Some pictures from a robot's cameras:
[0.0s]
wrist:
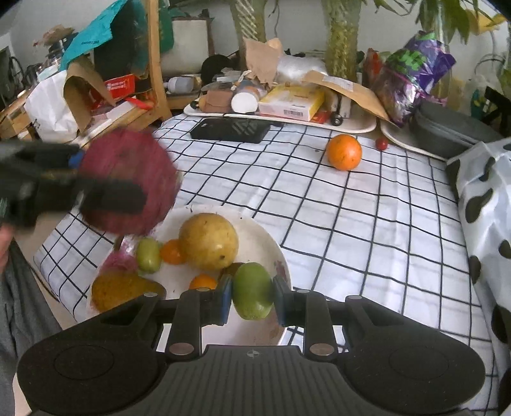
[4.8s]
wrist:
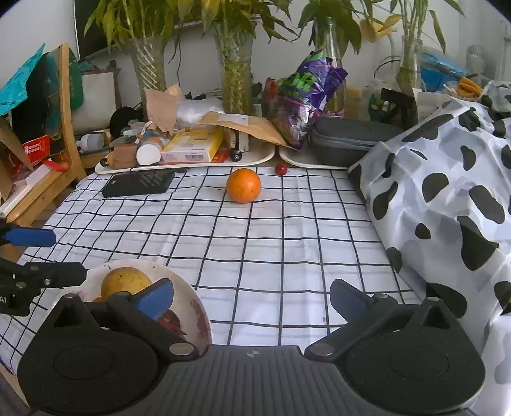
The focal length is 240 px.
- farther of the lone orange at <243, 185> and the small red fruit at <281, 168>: small red fruit
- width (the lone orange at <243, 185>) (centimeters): 5
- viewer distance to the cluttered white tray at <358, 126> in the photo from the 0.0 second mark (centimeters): 39
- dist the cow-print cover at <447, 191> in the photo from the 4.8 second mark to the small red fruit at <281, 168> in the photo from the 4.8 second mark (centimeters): 28
